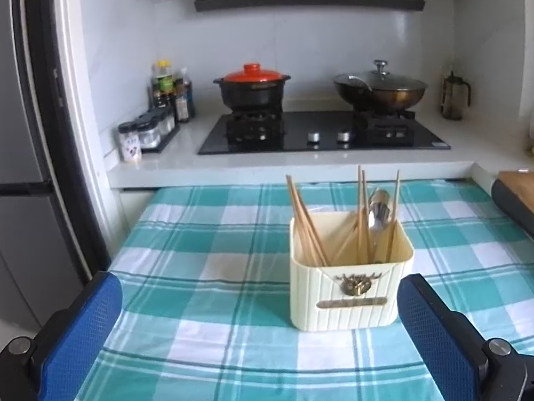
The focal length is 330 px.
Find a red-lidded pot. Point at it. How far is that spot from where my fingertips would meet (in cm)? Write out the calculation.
Where the fingertips would meet: pixel (256, 267), depth ≈ 13.1 cm
Red-lidded pot: pixel (255, 89), depth ≈ 97.5 cm
Forward = object depth - fingertip depth = 97.5 - 13.1 = 84.4 cm
Right of the fingertips ≈ -0.5 cm
Down from the fingertips ≈ -31.4 cm
Straight-line distance = √(forward² + right² + down²) = √(84.4² + (-0.5)² + (-31.4)²) = 90.1 cm
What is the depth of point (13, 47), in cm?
64.7
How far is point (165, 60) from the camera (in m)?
1.269
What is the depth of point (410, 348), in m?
0.379
